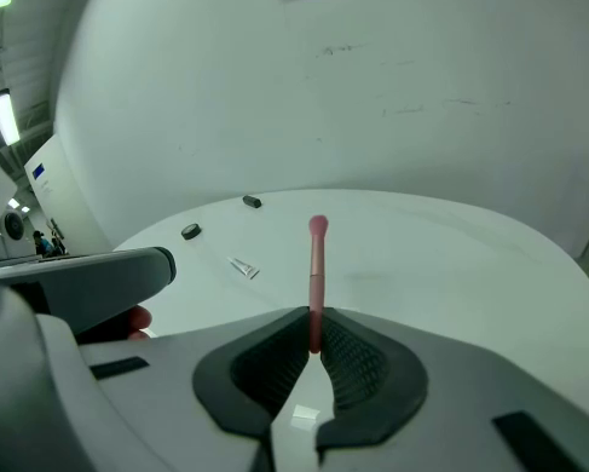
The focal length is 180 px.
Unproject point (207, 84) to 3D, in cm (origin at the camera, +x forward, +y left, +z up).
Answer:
(40.6, 26.4, 42.2)

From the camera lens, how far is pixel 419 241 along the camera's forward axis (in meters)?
0.231

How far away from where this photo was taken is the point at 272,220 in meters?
0.404

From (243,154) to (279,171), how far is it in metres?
0.125

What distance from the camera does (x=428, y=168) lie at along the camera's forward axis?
34.2cm

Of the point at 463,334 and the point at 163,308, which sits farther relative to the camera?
the point at 163,308

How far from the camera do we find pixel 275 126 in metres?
0.424

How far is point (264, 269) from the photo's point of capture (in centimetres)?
28.5

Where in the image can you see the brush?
(318, 268)

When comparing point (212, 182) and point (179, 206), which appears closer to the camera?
point (212, 182)

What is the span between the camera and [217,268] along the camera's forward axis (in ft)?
1.054

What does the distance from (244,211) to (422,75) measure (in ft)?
1.741

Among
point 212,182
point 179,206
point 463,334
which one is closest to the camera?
point 463,334

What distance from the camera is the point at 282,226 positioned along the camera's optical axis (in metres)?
0.372

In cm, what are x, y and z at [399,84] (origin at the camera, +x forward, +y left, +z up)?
(26.4, -20.9, 31.3)

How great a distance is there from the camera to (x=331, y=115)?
1.179 feet

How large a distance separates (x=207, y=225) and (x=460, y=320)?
0.546 m

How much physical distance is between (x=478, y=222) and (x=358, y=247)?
21.5 cm
